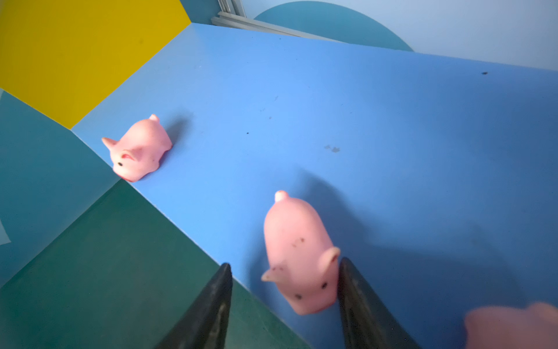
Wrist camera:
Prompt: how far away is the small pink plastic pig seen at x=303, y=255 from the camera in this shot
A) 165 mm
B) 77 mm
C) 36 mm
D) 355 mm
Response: B) 77 mm

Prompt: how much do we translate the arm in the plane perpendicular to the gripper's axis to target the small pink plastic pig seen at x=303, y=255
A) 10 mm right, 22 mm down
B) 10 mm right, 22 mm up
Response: B) 10 mm right, 22 mm up

